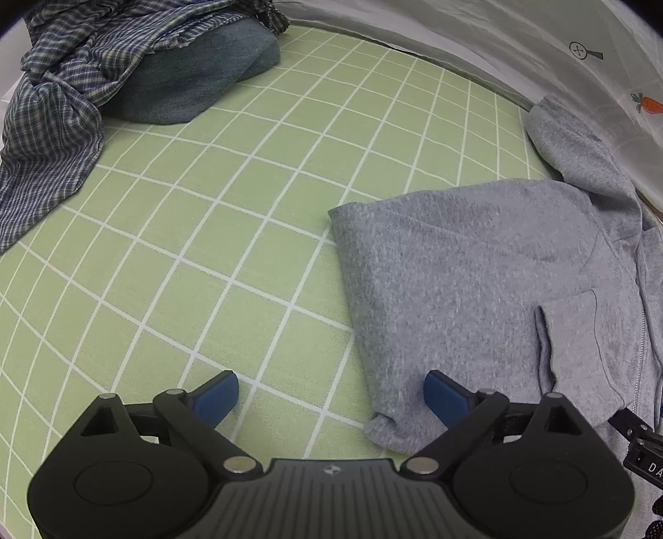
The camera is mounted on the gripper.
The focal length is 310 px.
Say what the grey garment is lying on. The grey garment is lying on the green fabric surface.
Can you tell me whether point (470, 126) or point (552, 307) is closer to the camera? point (552, 307)
How much farther than point (564, 405) is point (72, 364) from the camera? In cm, please. Round it. Spell it out. seven centimetres
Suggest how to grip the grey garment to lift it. Pinch a folded edge gently
Does the grey fleece zip-up hoodie seen at (476, 290) appear deeper in the image than point (117, 413)? Answer yes or no. yes
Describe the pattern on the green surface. It has a grid of thin white lines.
